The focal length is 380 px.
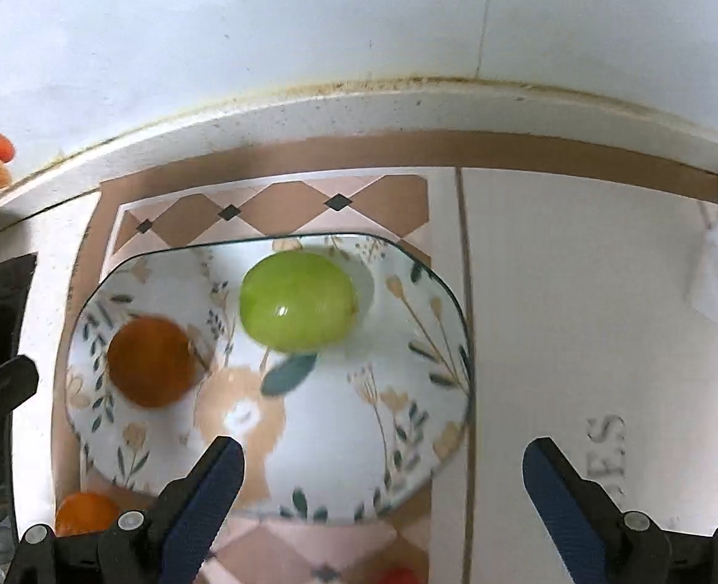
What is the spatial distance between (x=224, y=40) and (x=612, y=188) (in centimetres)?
29.6

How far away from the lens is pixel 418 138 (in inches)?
10.61

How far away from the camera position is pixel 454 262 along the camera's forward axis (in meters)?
0.23

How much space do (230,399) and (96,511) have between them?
13.2 centimetres

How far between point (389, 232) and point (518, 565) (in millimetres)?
225

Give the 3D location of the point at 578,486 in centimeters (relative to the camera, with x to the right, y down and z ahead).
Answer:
(5.3, 4.6, 7.2)

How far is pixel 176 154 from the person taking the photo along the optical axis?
0.29 m

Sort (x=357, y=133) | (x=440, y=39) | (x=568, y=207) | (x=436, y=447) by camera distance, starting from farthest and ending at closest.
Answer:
(x=357, y=133) > (x=568, y=207) > (x=440, y=39) > (x=436, y=447)

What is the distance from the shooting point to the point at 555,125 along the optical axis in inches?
9.57

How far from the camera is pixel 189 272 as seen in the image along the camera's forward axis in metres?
0.24

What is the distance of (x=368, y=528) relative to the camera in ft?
0.62

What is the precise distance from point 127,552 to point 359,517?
13.7cm

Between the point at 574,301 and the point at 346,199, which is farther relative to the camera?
the point at 346,199

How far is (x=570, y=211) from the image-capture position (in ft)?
0.78

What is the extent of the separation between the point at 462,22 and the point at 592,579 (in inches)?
10.36

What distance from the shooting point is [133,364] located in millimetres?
181

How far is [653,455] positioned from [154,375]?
0.999ft

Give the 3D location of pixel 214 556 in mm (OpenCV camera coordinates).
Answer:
(-98, 167, 190)

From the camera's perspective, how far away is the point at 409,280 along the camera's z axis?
0.21 m

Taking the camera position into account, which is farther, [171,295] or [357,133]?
[357,133]

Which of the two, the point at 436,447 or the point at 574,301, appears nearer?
the point at 436,447

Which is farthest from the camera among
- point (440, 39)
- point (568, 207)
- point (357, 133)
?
point (357, 133)

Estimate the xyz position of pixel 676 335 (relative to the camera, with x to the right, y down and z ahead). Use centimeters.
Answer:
(22.0, 2.3, 19.6)
